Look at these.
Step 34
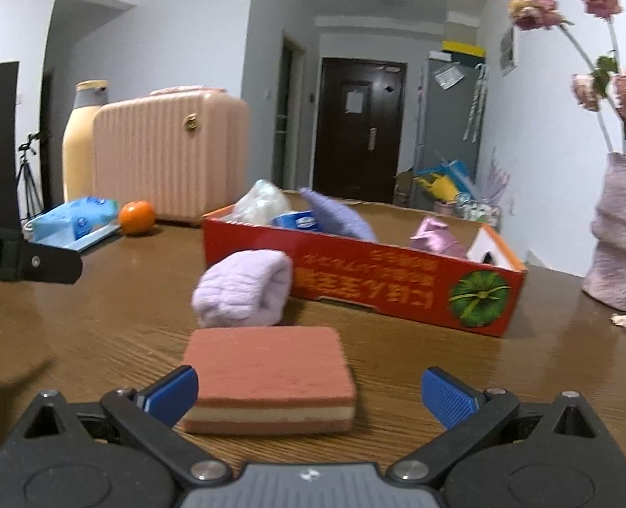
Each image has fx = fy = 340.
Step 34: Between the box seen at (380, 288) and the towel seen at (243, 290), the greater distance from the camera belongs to the box.
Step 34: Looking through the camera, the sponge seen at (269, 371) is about 184 mm away.
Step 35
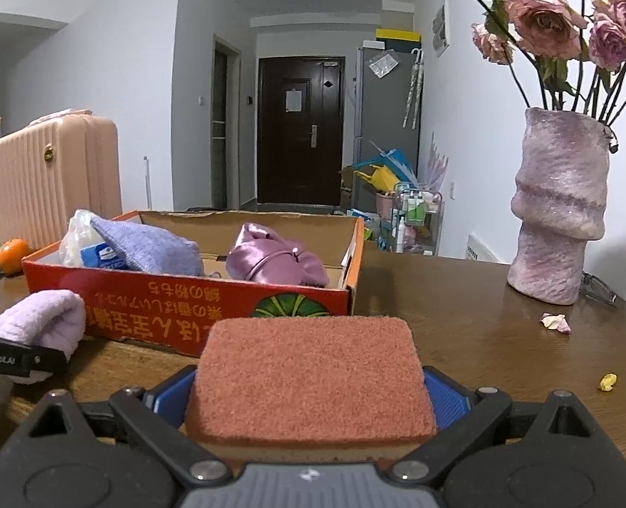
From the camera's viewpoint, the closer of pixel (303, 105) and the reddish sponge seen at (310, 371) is the reddish sponge seen at (310, 371).
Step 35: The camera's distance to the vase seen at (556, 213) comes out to 324 mm.
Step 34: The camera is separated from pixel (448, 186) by 2413 mm.
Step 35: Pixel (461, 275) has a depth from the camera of 441 mm.
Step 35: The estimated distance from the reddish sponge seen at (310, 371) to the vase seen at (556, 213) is 358 mm.
